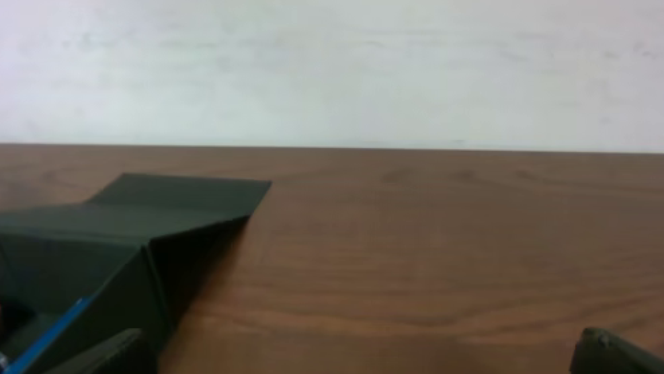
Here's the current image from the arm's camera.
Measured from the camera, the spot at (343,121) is 61 cm away.
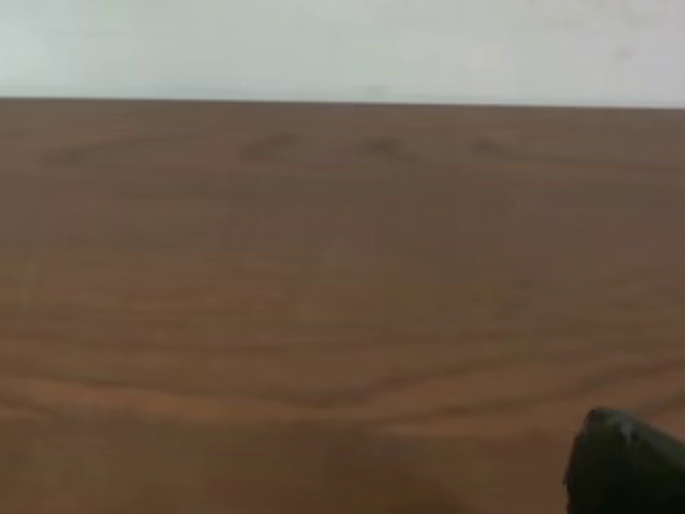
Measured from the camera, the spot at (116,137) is 53 cm away.
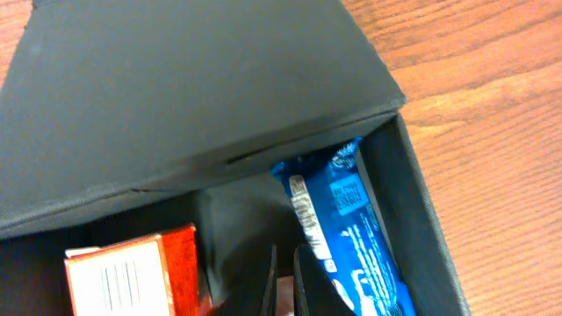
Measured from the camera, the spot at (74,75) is 15 cm away.
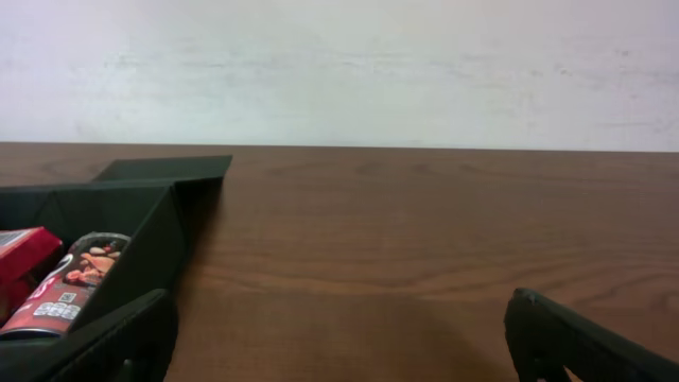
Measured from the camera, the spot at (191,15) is 54 cm away.
